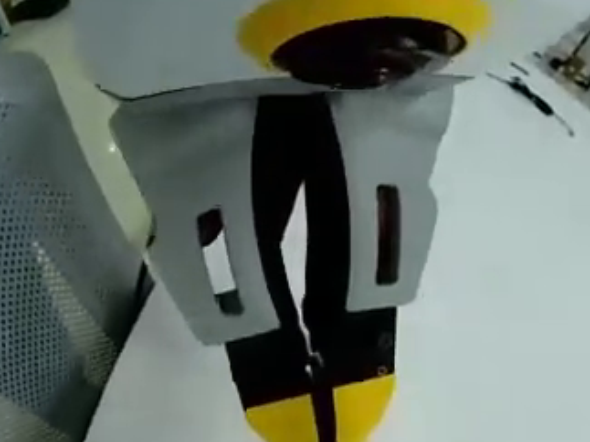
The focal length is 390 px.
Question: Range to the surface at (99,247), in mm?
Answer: 205 millimetres.

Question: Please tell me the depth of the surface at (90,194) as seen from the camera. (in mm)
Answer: 193 millimetres.

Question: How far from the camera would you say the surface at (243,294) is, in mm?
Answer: 99 millimetres.

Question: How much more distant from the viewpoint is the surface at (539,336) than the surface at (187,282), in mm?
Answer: 199 millimetres.

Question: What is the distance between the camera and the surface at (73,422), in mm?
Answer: 174 millimetres.

